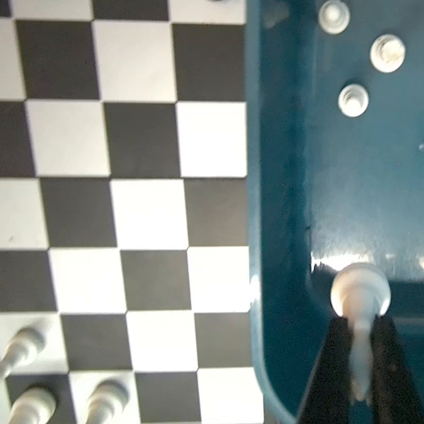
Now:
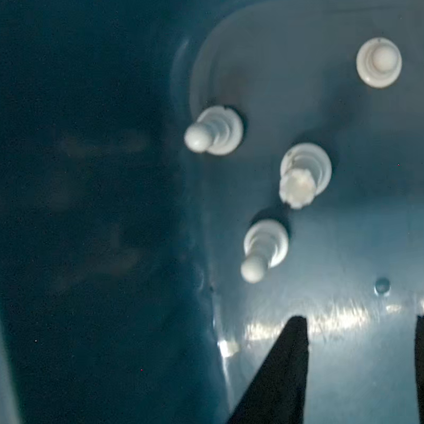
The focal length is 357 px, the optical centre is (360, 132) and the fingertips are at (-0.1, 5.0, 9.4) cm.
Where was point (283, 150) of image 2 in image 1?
[374, 37]
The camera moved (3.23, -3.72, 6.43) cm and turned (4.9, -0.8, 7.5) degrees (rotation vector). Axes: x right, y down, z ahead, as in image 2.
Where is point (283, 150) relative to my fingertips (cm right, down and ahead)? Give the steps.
In image 1: (374, 37)
Lens distortion: small
With the camera's turn undone = (374, 37) rotated by (-4.9, 0.8, -7.5) degrees = (368, 68)
Disparity in x = 368 − 283 = 85 px
Pixels from centre = 368 − 360 = 8 px
Depth = (focal length × move right − pixels from centre × move ahead) / disparity = (357 × 3.23 − 8 × 6.43) / 85 = (1153.11 − 51.44) / 85 = 1101.67 / 85 = 13.0 cm
Right of the camera = (x − centre x) × depth / focal length = (283 − 360) × 13.0 / 357 = -2.8 cm
Down from the camera = (y − centre y) × depth / focal length = (150 − 132) × 13.0 / 357 = 0.7 cm
Offset = (right, down, depth) − fingertips = (-2.8, 0.7, 13.0) − (-0.1, 5.0, 9.4) = (-2.7, -4.3, 3.6) cm
Between the fingers? no
